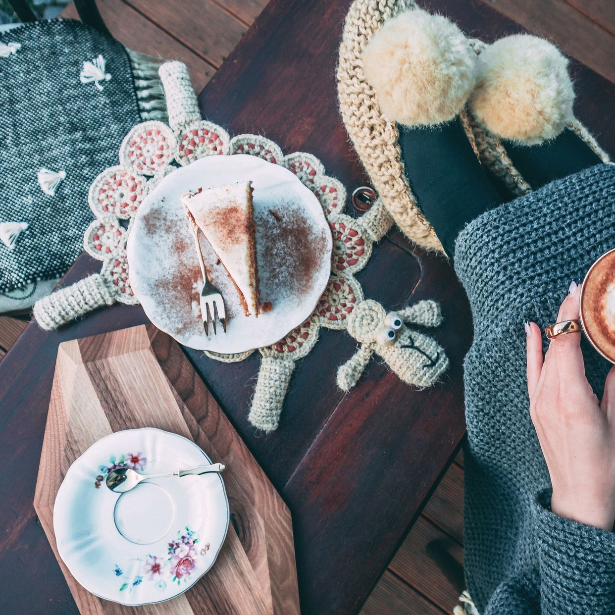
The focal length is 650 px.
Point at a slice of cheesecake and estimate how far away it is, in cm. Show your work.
Pixel: (230, 234)
Edge pixels: (215, 188), (257, 315)
Apparent size = √((257 − 215)² + (315 − 188)²) = 134 px
Physical size ≈ 11.4 cm
Distance from the camera = focal length × physical size ÷ apparent size = 650 × 11.4 ÷ 134 = 55.3 cm
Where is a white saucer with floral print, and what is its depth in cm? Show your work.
Pixel: (140, 519)
Edge pixels: (76, 581), (204, 453)
Apparent size = √((204 − 76)² + (581 − 453)²) = 181 px
Physical size ≈ 15.0 cm
Distance from the camera = focal length × physical size ÷ apparent size = 650 × 15.0 ÷ 181 = 53.9 cm
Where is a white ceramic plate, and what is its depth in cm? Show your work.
Pixel: (275, 254)
Edge pixels: (130, 275), (329, 236)
Apparent size = √((329 − 130)² + (275 − 236)²) = 203 px
Physical size ≈ 17.8 cm
Distance from the camera = focal length × physical size ÷ apparent size = 650 × 17.8 ÷ 203 = 57.0 cm
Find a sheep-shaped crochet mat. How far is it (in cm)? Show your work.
Pixel: (345, 256)
Edge pixels: (103, 172), (444, 369)
Apparent size = √((444 − 103)² + (369 − 172)²) = 394 px
Physical size ≈ 35.6 cm
Distance from the camera = focal length × physical size ÷ apparent size = 650 × 35.6 ÷ 394 = 58.7 cm
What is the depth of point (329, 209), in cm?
59.2
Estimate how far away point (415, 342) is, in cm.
57.8
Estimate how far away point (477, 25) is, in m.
0.62
